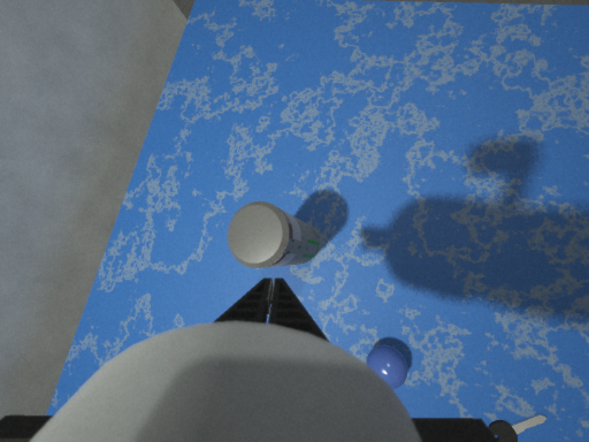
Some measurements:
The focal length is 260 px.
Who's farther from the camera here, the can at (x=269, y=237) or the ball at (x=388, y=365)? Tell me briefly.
The farther one is the ball.
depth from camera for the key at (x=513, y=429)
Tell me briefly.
241 millimeters or so.
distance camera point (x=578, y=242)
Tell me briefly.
The depth is 249 millimeters.
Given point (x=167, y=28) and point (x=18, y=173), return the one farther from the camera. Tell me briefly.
It's point (x=167, y=28).
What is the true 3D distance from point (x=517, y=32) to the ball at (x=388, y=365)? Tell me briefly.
~390 millimeters
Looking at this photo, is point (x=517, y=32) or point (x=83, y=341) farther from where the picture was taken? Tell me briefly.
Probably point (x=83, y=341).
